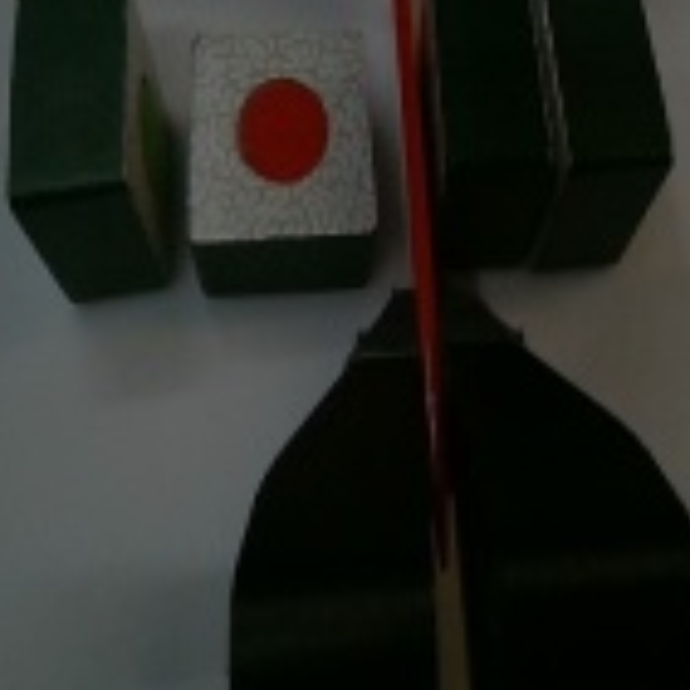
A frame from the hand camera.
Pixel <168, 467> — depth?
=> 14.2 cm
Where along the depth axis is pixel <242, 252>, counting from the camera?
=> 13.1 cm
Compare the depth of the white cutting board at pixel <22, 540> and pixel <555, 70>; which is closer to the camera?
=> pixel <555, 70>
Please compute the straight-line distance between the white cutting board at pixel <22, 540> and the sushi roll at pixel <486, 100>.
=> 9.9 cm
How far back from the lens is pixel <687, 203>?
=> 14.8 cm
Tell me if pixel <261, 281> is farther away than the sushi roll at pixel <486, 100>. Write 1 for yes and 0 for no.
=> 1
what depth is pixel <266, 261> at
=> 13.6 cm
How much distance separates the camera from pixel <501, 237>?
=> 13.6 cm
